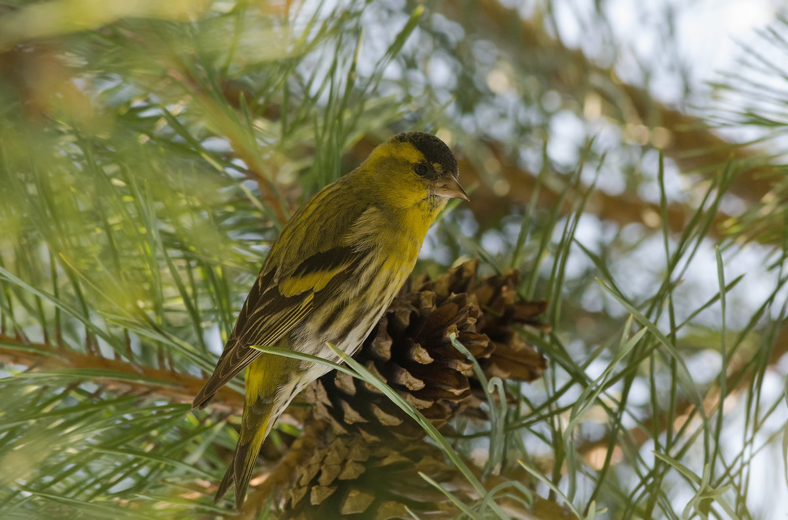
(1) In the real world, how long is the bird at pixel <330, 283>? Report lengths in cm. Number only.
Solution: 12.1
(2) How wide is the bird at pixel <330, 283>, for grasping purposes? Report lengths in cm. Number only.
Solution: 3.7
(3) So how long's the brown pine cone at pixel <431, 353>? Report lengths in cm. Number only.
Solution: 6.0
